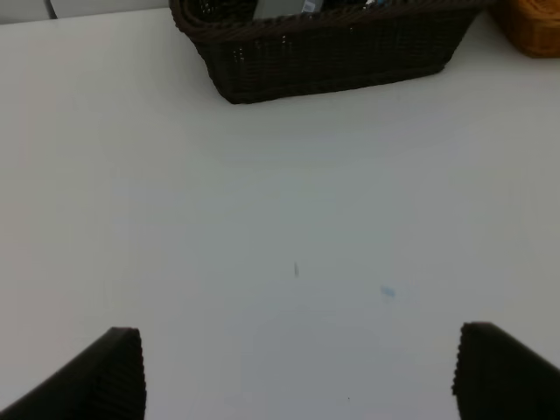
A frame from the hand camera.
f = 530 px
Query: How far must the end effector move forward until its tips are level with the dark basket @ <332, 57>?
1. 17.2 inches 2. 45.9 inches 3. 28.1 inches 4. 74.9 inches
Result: 1
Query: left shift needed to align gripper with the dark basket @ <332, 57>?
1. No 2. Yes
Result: 1
